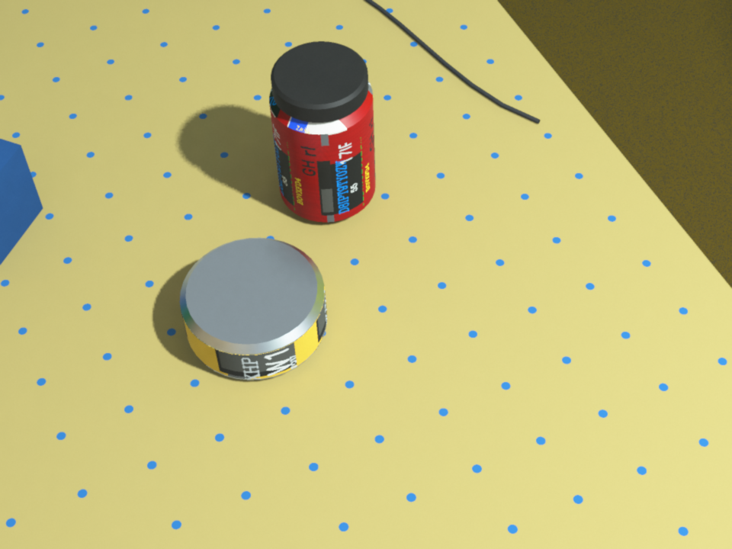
spatial distance the jar located at 323,130 to the can located at 254,308 = 11 centimeters
the can located at 254,308 observed depth = 73 centimeters
the jar located at 323,130 max extent = 11 centimeters
width of the can located at 254,308 in scene = 8 centimeters
estimated depth of the jar located at 323,130 = 74 centimeters
the jar located at 323,130 span across = 6 centimeters
